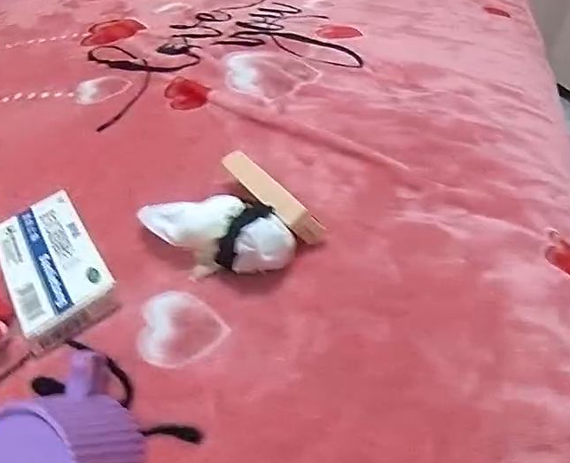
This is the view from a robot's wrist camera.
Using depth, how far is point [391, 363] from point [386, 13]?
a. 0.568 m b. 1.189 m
a

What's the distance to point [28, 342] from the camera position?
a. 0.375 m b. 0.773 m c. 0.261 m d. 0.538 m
c

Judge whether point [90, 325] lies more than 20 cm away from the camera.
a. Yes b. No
a

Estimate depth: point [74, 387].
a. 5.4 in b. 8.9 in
b

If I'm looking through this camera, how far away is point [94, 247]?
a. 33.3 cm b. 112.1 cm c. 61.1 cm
a

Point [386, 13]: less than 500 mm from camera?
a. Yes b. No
b

